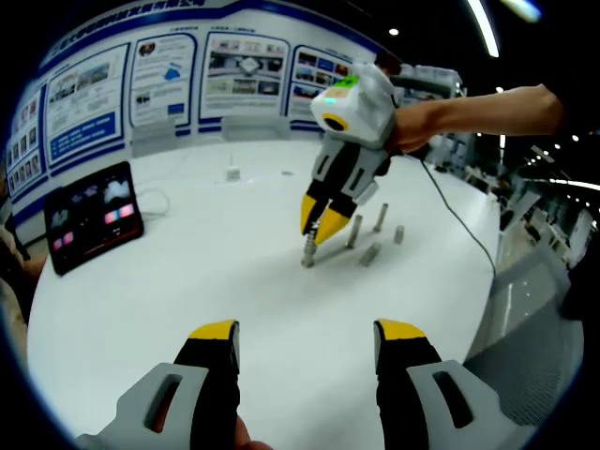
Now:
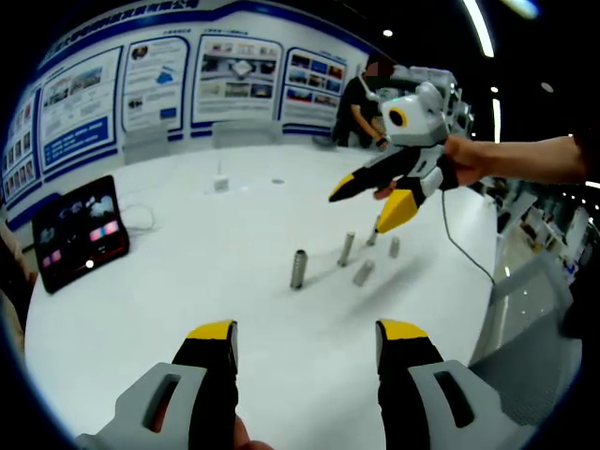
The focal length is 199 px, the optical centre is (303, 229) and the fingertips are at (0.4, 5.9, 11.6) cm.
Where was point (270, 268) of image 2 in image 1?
[277, 253]
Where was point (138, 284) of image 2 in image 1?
[151, 265]
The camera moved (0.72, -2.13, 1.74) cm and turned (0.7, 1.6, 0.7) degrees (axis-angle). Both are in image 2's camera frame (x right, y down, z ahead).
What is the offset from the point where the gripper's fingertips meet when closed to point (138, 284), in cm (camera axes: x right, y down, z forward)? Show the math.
In image 1: (151, 265)
Lens distortion: too large to triangulate
Estimated depth ≈ 19.7 cm
Right of the camera ≈ -22.8 cm
Down from the camera ≈ 7.6 cm
From the fingertips = (right, down, depth) - fingertips = (-22.8, 7.6, 19.7) - (0.4, 5.9, 11.6) = (-23.2, 1.7, 8.1) cm
Between the fingers? no
